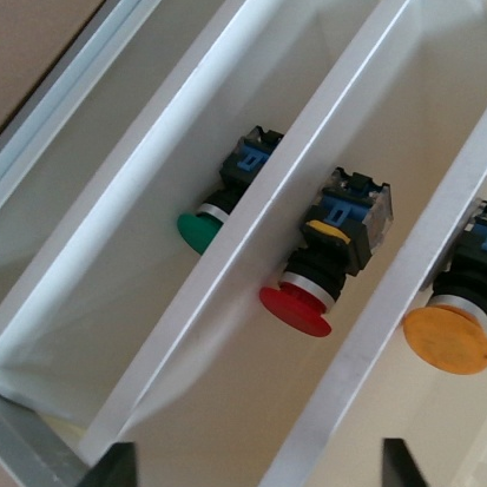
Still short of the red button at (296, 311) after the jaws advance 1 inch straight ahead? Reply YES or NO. YES.
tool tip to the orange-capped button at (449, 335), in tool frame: Right 3.0 inches, up 1.5 inches and forward 1.1 inches.
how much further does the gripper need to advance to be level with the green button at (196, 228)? 3.4 inches.
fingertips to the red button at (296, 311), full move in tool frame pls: Right 0.5 inches, up 1.7 inches and forward 2.0 inches.
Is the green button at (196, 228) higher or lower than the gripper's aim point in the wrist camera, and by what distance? Up 3.3 inches.
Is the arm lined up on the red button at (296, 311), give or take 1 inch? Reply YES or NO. NO.
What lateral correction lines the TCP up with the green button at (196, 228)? Left 1.6 inches.
